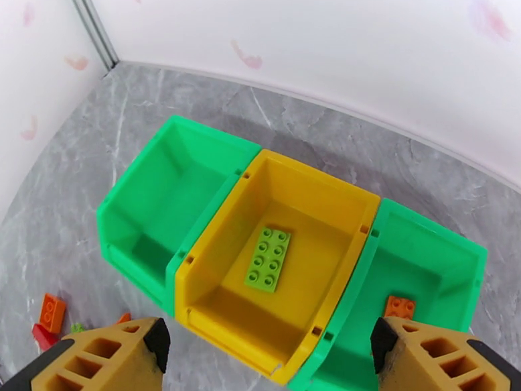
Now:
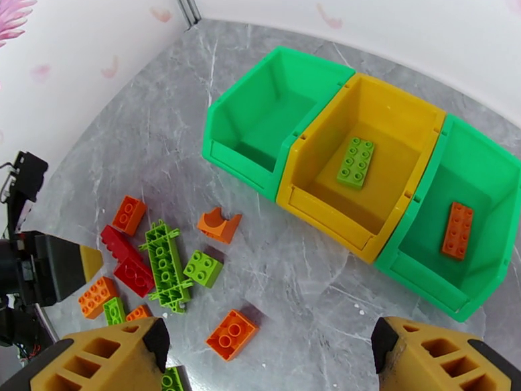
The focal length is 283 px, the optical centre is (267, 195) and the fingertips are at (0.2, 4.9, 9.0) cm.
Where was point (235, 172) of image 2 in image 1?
[133, 281]
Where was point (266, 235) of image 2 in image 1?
[176, 345]
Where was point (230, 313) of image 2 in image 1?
out of view
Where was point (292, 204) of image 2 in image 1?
[192, 324]
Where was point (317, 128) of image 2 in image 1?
[207, 242]
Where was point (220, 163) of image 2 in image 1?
[119, 269]
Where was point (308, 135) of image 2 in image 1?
[196, 255]
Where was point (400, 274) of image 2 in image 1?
out of view
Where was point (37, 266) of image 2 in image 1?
out of view
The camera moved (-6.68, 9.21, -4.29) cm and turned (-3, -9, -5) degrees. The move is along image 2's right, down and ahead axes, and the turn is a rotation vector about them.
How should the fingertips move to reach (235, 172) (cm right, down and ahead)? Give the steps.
Match in image 1: (133, 281)
Lens distortion: too large to triangulate
Estimated depth ≈ 32.5 cm
Right of the camera = (x - centre x) × depth / focal length = (235 - 267) × 32.5 / 283 = -3.7 cm
Down from the camera = (y - centre y) × depth / focal length = (172 - 195) × 32.5 / 283 = -2.6 cm
Offset = (right, down, depth) - fingertips = (-3.7, -2.6, 32.5) - (0.2, 4.9, 9.0) = (-3.9, -7.5, 23.5) cm
Is that point where the fingertips would close? no
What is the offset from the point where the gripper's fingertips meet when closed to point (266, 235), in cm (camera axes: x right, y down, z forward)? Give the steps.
Match in image 1: (176, 345)
Lens distortion: too large to triangulate
Estimated depth ≈ 31.9 cm
Right of the camera = (x - centre x) × depth / focal length = (266 - 267) × 31.9 / 283 = -0.1 cm
Down from the camera = (y - centre y) × depth / focal length = (235 - 195) × 31.9 / 283 = 4.5 cm
Offset = (right, down, depth) - fingertips = (-0.1, 4.5, 31.9) - (0.2, 4.9, 9.0) = (-0.3, -0.4, 22.9) cm
Is that point where the fingertips would close? no
